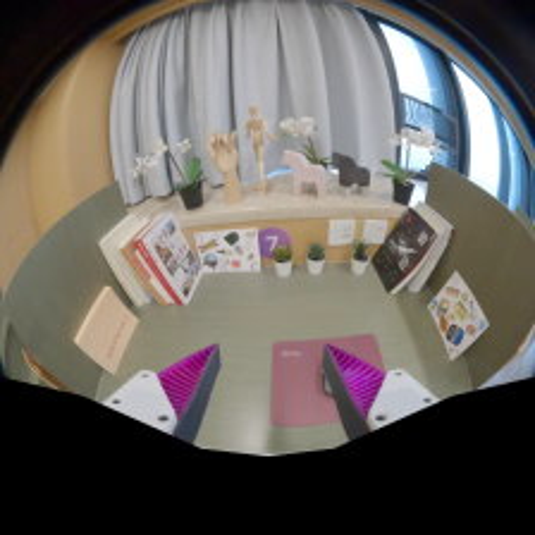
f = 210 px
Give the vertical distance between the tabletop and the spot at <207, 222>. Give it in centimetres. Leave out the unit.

18.3

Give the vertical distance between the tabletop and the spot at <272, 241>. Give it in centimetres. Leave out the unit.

9.9

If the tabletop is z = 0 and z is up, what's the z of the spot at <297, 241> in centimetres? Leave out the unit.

9.4

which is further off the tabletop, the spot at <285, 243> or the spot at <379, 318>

spot at <285, 243>

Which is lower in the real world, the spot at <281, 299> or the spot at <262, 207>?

spot at <281, 299>

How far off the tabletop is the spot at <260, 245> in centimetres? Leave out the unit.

8.6

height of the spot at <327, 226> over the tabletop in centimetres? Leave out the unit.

14.3

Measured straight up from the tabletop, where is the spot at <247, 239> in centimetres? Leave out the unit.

11.6

